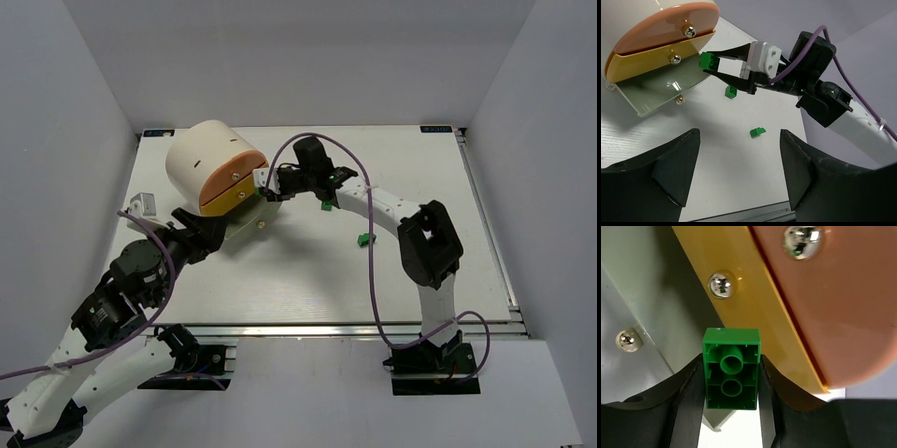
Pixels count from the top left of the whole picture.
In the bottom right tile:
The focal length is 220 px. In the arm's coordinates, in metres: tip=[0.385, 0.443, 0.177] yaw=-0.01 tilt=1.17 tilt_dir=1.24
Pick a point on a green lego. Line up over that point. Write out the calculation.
Green lego: at (731, 375)
Going straight down, the gripper lands at: (732, 359)
Error right in the image ≈ -0.009 m
Error up in the image ≈ -0.011 m
Image right, in the arm's axes = (cos(yaw), sin(yaw)) = (cos(-0.01), sin(-0.01)) = (1.000, -0.010)
Image up, in the arm's axes = (-sin(yaw), cos(yaw)) = (0.010, 1.000)
Move = error right × image right + error up × image up = -0.009 × (1.000, -0.010) + (-0.011) × (0.010, 1.000) = (-0.009, -0.011) m
Target = tip + move = (0.385, 0.443) + (-0.009, -0.011) = (0.376, 0.432) m
Length of the move = √((-0.009)² + (-0.011)²) = 0.014 m
Lined up already (within 0.02 m)? 0.014 < 0.02, so yes
